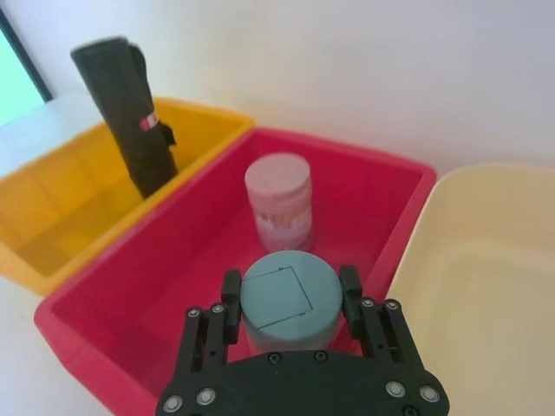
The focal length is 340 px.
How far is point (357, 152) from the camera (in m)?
0.287
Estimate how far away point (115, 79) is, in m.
0.288
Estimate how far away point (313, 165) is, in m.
0.312
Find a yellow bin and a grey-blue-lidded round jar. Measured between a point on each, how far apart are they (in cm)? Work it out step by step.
Yellow bin: pixel (70, 201), depth: about 37.9 cm
Grey-blue-lidded round jar: pixel (291, 298), depth: about 15.8 cm
Offset across the image: about 24.5 cm
Depth offset = 37.9 - 15.8 = 22.1 cm
Total distance = sqrt(offset across the image^2 + depth offset^2) = sqrt(24.5^2 + 22.1^2) = 33.0 cm
